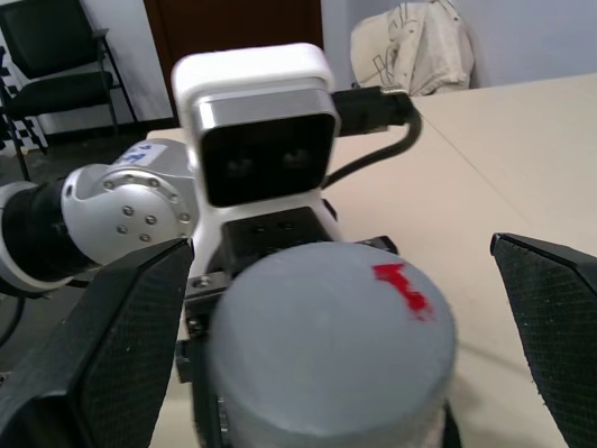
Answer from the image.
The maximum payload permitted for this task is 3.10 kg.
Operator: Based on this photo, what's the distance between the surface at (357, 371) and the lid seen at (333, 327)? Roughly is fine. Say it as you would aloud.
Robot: One centimetre
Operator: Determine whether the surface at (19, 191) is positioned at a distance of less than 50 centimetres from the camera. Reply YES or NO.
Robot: YES
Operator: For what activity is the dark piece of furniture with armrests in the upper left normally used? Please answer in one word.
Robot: Sitting
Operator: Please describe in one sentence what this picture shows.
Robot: A white and black robotic device stands at a pale tabletop behind a rounded grey object with a red mark, with a dark chair and a light-coloured cloth item in the background.
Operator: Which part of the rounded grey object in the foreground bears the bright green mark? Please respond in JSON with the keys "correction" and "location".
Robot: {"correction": "The mark is red, not green.", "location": "upper right part of the object"}
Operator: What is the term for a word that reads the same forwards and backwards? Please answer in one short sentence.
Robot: Such a word is called a palindrome.
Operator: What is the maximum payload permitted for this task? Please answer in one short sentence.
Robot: The maximum permitted payload is 3.10 kg.
